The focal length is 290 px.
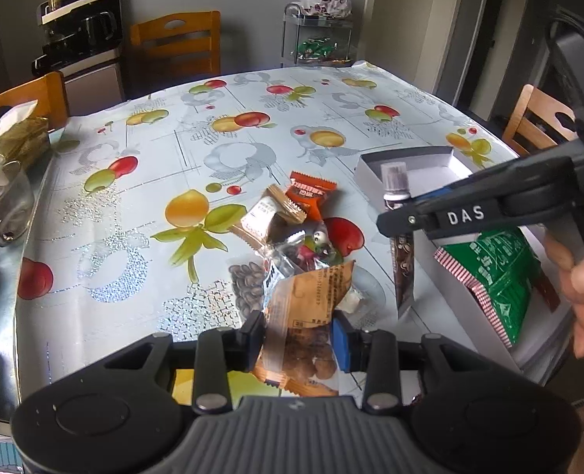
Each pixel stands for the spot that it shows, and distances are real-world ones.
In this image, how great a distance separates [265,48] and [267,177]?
1382 millimetres

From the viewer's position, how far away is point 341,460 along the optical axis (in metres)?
0.04

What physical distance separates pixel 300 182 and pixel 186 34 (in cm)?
132.2

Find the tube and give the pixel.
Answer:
(402, 268)

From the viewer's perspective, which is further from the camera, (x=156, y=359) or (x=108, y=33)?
(x=108, y=33)

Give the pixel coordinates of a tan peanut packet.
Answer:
(310, 299)

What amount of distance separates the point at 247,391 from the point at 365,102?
58.5 centimetres

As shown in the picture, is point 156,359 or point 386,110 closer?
point 156,359

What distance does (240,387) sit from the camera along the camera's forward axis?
0.649ft

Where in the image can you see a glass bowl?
[2,206]

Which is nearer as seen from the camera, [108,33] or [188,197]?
[188,197]

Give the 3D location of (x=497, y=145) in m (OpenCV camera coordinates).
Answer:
(0.418, -0.192, 0.460)

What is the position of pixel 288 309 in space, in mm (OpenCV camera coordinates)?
(-2, 36, 141)

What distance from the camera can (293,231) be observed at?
28.5 centimetres

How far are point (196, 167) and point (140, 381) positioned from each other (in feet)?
1.17

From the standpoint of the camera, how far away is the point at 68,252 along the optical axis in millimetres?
263

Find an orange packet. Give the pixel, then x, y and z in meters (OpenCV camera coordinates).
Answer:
(310, 194), at (0.020, -0.047, 0.319)

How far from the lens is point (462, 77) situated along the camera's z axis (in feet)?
6.81

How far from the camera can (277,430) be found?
1.94 inches

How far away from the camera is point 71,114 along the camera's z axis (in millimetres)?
826

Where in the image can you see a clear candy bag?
[314,248]

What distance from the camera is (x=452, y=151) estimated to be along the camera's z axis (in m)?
0.40

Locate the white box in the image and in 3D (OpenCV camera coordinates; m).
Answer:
(442, 159), at (0.242, -0.127, 0.409)
